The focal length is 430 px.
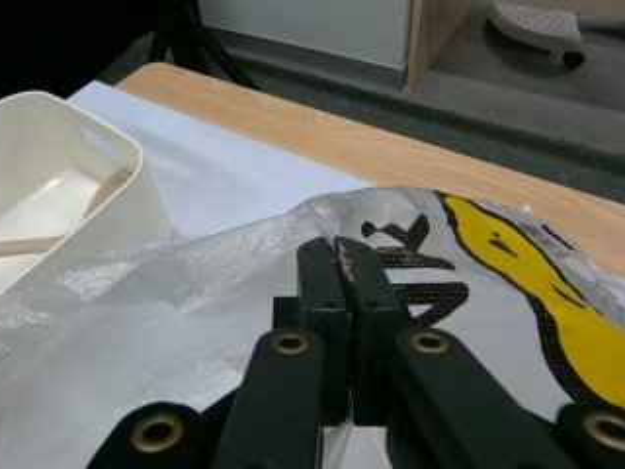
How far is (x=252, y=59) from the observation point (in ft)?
5.57

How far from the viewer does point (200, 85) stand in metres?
0.56

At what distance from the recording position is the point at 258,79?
5.274 ft

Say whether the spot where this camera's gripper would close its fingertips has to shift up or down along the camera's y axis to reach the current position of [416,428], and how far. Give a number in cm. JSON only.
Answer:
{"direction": "down", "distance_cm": 2.0}

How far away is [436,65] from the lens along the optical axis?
154.5 centimetres

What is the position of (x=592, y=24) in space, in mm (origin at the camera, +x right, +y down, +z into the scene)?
(1027, -773, 1610)

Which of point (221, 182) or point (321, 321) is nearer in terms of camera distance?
point (321, 321)

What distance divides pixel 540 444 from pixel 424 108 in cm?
146.2

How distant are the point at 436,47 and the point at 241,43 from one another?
0.77 m

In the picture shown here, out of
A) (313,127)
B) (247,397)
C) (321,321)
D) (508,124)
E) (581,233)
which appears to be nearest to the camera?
(247,397)

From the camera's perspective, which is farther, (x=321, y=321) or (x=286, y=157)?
(x=286, y=157)

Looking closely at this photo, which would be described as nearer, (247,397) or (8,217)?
(247,397)

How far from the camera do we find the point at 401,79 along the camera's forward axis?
147.9cm

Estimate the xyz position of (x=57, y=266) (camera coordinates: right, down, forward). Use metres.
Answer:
(-0.164, 0.021, 0.262)

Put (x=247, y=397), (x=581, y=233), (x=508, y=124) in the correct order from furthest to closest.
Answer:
(x=508, y=124), (x=581, y=233), (x=247, y=397)

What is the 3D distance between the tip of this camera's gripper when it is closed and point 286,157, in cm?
32.7

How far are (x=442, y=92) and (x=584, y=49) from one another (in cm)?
53.8

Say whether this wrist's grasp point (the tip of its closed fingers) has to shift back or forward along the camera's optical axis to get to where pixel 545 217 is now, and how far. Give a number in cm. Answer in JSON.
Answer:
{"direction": "forward", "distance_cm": 27.1}

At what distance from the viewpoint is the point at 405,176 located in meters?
0.42

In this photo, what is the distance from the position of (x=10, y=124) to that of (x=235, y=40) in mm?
1526

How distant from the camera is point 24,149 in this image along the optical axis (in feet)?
1.30

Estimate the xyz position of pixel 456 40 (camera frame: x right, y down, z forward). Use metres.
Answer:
(0.543, -0.739, 1.638)

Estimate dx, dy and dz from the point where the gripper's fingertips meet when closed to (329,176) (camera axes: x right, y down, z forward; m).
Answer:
(0.012, -0.063, 0.292)

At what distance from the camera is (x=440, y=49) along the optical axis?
1585 millimetres

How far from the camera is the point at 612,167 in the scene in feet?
3.88

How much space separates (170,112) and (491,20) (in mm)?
1516

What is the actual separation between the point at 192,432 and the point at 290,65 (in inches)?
68.09
